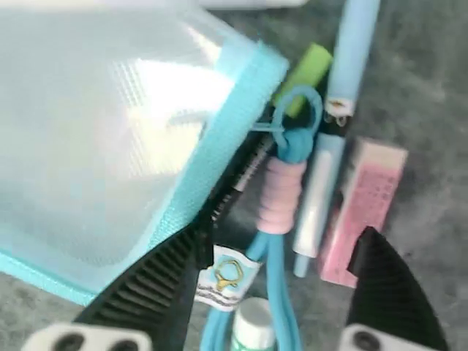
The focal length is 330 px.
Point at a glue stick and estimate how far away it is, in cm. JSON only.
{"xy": [253, 325], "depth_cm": 14.9}
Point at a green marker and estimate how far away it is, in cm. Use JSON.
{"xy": [303, 72], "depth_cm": 12.4}
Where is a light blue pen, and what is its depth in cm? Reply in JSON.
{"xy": [350, 50], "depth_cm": 11.8}
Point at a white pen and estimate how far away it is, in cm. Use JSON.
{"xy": [315, 205], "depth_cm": 13.5}
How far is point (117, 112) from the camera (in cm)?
13.5
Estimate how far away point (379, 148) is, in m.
0.123
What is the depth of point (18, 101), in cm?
13.5
